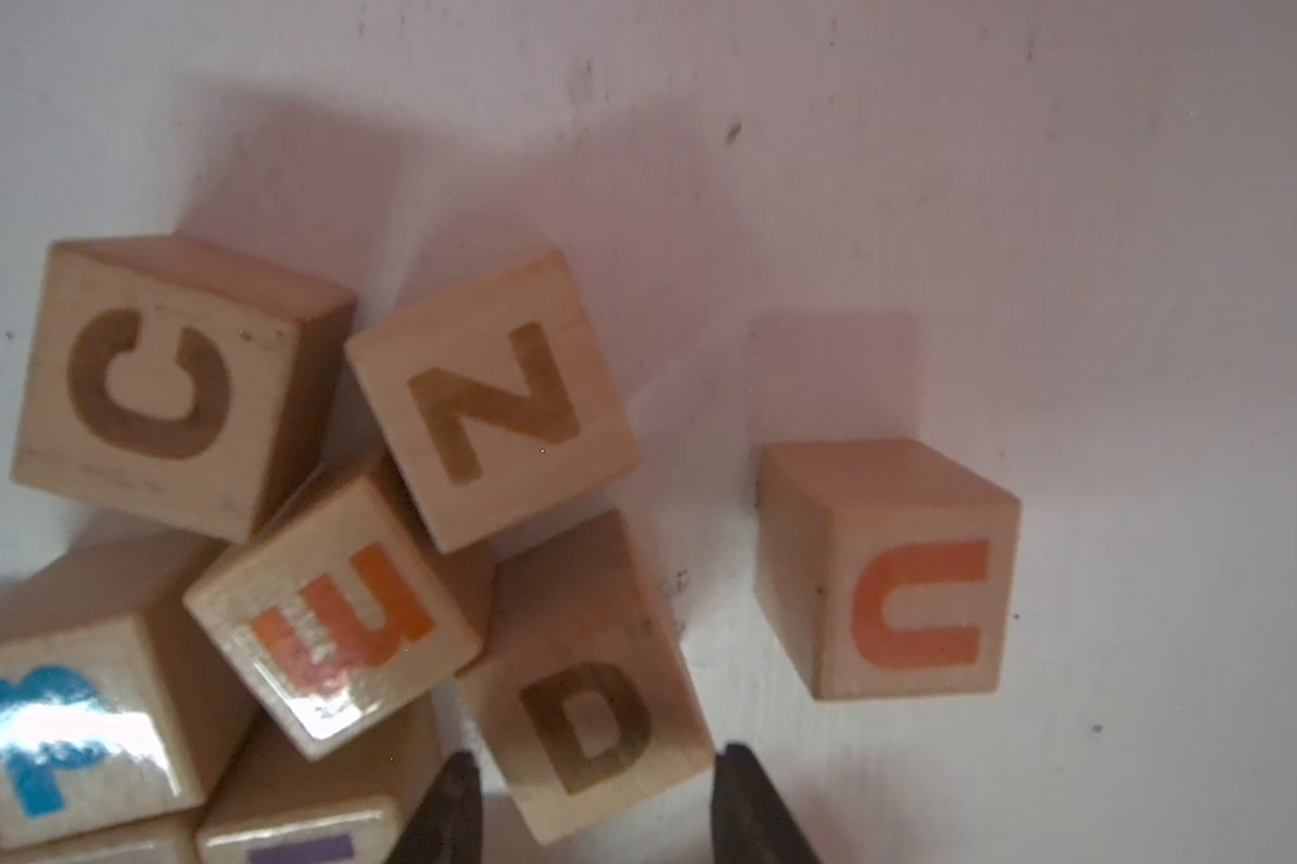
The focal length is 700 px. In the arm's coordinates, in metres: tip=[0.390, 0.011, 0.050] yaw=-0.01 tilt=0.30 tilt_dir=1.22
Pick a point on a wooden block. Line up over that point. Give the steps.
Wooden block: at (490, 394)
Spot straight below the gripper: (609, 748)
Error right in the image ≈ -0.016 m
Error up in the image ≈ 0.050 m
Image right, in the arm's axes = (cos(yaw), sin(yaw)) = (cos(-0.01), sin(-0.01)) = (1.000, -0.010)
Image up, in the arm's axes = (-sin(yaw), cos(yaw)) = (0.010, 1.000)
Move = error right × image right + error up × image up = -0.016 × (1.000, -0.010) + 0.050 × (0.010, 1.000) = (-0.015, 0.050) m
New position = tip + move = (0.390, 0.011) + (-0.015, 0.050) = (0.375, 0.061) m
Distance to move = √((-0.015)² + 0.050²) = 0.052 m
Lined up to begin with (within 0.02 m)? 0.052 ≥ 0.02, so no
